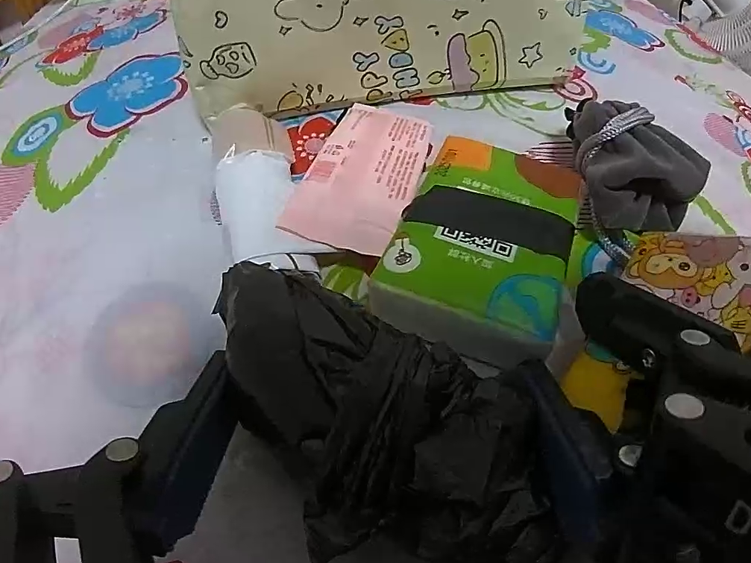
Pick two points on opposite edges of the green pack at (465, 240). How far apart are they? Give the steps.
True size: about 5.4 cm
Endpoints: (403, 216), (572, 283)
Apparent size = sqrt((572 - 403)^2 + (283 - 216)^2) = 182 px
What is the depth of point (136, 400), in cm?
12.1
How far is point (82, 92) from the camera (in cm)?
24.6
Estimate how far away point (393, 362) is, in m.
0.094
